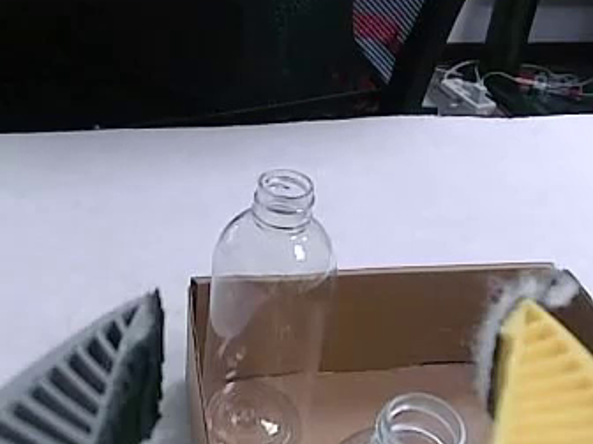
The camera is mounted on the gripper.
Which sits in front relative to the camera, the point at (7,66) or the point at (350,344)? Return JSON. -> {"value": "point at (350,344)"}
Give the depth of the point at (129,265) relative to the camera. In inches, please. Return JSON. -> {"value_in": 17.8}
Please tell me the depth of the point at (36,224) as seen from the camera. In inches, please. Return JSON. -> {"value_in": 18.5}
